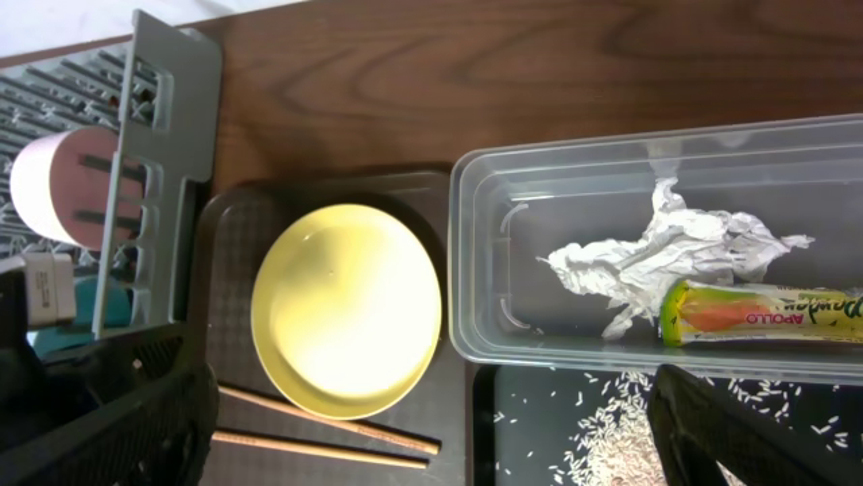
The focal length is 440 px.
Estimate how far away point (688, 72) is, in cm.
34.4
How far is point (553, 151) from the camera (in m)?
0.294
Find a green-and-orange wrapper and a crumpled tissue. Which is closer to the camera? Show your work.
Green-and-orange wrapper: at (762, 311), depth ≈ 27.8 cm
Crumpled tissue: at (646, 250), depth ≈ 31.1 cm
Comparison: 27.8 < 31.1
Answer: green-and-orange wrapper
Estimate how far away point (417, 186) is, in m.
0.397
